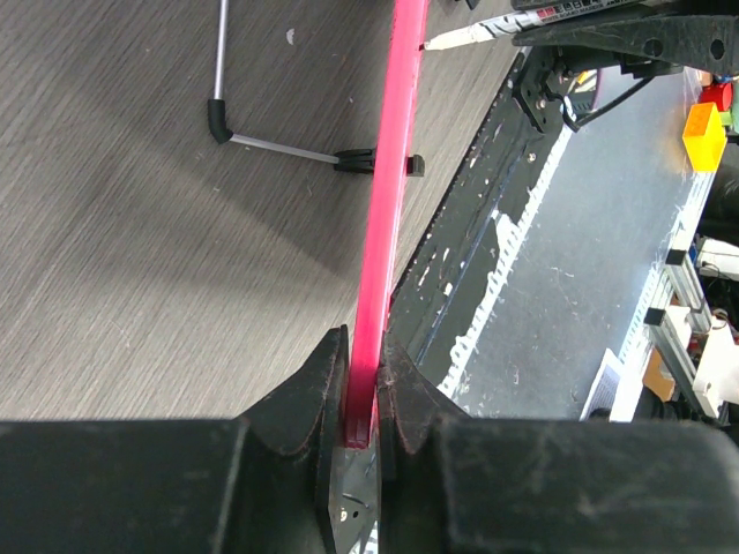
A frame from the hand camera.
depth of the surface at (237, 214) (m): 0.32
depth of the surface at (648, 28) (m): 0.22
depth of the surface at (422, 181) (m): 0.43
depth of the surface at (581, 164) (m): 0.61
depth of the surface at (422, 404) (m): 0.09
